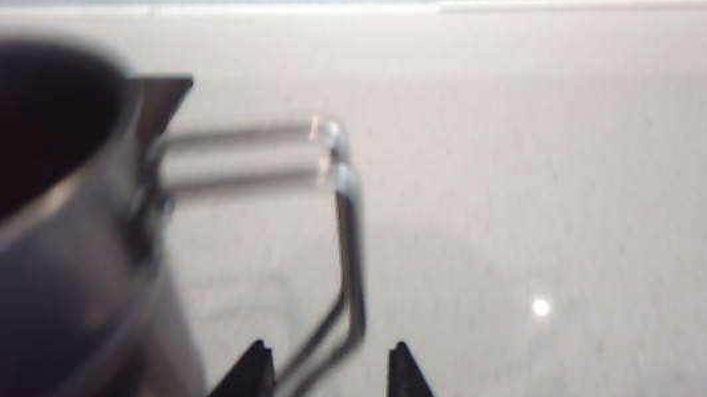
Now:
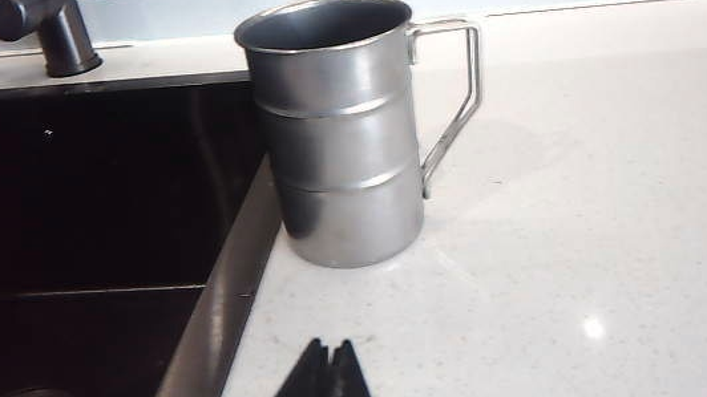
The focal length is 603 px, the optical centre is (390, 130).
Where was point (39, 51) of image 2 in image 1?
out of view
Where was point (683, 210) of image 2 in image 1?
out of view
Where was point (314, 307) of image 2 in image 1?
out of view
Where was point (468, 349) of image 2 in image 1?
out of view
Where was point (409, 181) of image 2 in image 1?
out of view
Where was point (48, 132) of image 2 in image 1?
out of view
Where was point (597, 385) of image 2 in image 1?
out of view
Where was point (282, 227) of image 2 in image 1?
out of view
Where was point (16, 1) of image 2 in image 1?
out of view
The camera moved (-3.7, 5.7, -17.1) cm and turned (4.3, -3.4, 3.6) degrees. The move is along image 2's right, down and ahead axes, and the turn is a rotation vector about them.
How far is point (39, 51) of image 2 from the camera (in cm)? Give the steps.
Same point in image 1: out of view, so can't triangulate
Depth ~ 60.7 cm
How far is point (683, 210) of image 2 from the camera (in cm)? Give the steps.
Same point in image 1: out of view, so can't triangulate
Depth ~ 28.8 cm
